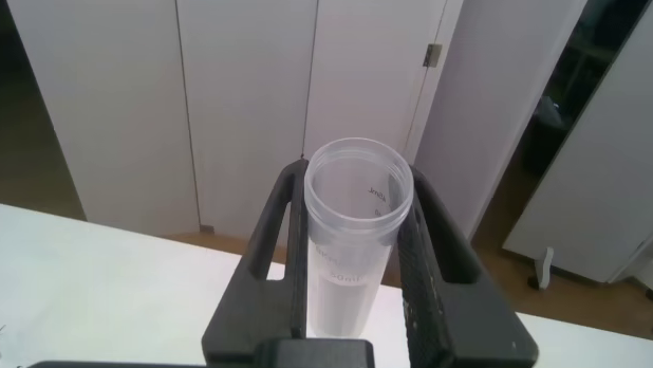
Q: Which is closest to the camera between point column 110, row 284 and point column 207, row 29?
A: point column 110, row 284
Q: Which is closest to the camera between point column 122, row 317 and point column 597, row 290?
A: point column 122, row 317
Q: How much is the distance from point column 213, row 76 to point column 454, row 182?
A: 78.3 cm
Q: How far is point column 454, row 182 from me, looking through this camera?
A: 99.3 cm
Q: How far does point column 49, row 34 sit from point column 122, row 317?
A: 98.4 cm
